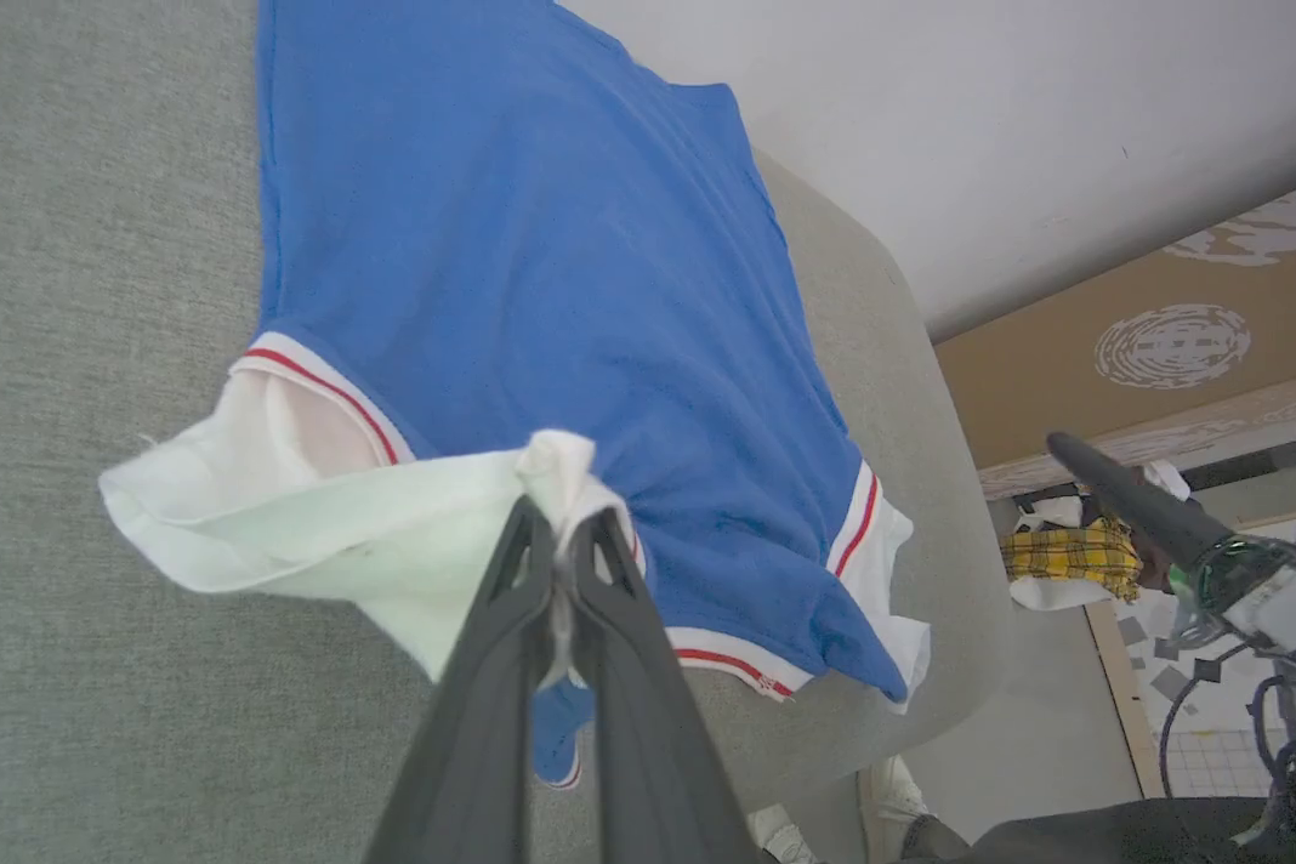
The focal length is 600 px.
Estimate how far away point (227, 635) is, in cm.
16.1
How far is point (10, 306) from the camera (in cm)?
15.0
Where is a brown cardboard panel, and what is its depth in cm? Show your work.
Position in the image: (1146, 364)
Endpoints: (1146, 256), (1207, 405)
Size in pixels = sqrt((1207 - 1146)**2 + (405 - 256)**2) = 161 px
True size ~ 24.0 cm
Depth = focal length * true size / size in pixels = 600 * 24.0 / 161 = 89.4 cm
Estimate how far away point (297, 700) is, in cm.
16.7
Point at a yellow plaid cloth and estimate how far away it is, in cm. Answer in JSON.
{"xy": [1074, 551], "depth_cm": 125.9}
